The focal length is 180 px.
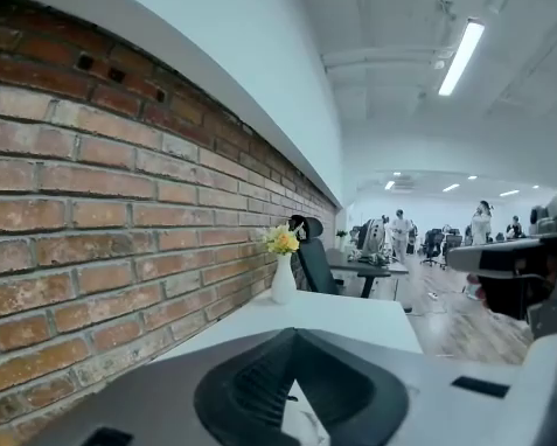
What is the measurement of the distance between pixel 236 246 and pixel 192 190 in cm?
25.9

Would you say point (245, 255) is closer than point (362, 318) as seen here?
No

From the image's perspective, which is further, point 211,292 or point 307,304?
point 307,304

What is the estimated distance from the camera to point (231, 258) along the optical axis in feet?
2.000

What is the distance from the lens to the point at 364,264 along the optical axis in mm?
1430

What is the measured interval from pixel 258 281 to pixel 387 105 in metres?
3.728

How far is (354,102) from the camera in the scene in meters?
2.583

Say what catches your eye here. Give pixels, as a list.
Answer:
- red brick wall [95,213]

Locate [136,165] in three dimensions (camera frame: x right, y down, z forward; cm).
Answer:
(-30.6, -13.0, 32.4)

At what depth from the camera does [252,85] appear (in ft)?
1.503

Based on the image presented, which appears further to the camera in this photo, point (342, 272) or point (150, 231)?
point (342, 272)

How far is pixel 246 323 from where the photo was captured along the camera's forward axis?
20.31 inches

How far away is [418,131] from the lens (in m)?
2.645

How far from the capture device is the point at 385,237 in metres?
1.538

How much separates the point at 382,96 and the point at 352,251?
110.22 inches

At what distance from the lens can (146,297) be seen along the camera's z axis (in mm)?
329

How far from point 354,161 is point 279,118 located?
3081mm

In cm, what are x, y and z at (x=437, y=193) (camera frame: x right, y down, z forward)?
(455.7, -98.9, 400.3)
